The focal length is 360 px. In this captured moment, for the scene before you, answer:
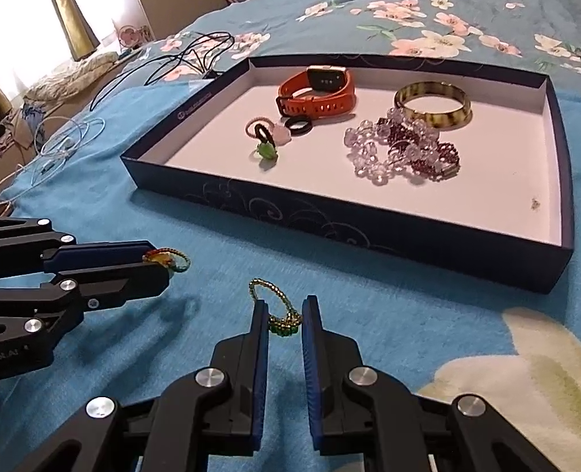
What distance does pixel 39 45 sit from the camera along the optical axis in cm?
172.5

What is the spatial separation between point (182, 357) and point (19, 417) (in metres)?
0.122

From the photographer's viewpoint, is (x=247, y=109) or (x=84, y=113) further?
(x=84, y=113)

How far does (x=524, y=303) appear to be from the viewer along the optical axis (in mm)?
134

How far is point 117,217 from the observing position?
0.829 feet

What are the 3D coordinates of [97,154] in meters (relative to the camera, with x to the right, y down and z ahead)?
(-0.206, -0.086, 0.331)

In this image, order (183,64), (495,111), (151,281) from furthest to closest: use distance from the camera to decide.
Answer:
(183,64), (495,111), (151,281)

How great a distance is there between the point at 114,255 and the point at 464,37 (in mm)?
625

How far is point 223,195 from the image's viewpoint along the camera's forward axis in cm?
21.1

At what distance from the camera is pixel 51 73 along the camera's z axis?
183.3 centimetres

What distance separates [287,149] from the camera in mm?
255

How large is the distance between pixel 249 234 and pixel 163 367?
9.0cm

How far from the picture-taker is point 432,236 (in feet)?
0.480

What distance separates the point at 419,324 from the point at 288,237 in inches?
3.42

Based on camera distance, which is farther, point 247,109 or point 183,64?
point 183,64

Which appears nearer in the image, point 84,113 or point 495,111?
point 495,111

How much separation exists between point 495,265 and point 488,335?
3.1 centimetres

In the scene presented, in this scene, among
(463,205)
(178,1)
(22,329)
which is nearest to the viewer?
(22,329)

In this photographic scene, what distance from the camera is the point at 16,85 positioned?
1.690 metres

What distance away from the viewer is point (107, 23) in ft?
6.864

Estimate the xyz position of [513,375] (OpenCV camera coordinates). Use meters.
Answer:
(0.090, 0.057, 0.114)

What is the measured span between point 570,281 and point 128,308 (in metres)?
0.237

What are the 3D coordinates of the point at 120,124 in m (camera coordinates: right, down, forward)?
(-0.214, -0.140, 0.394)
